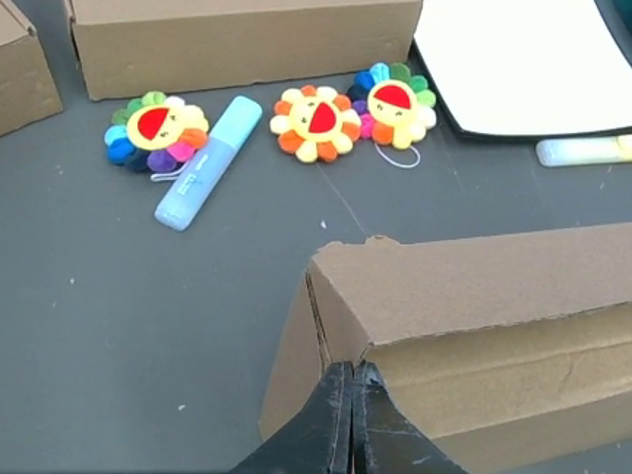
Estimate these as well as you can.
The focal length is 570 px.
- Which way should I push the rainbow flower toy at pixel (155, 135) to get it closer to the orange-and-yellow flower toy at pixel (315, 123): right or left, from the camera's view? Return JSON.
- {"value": "right"}
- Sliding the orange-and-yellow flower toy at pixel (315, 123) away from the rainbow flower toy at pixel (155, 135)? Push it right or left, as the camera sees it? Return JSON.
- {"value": "right"}
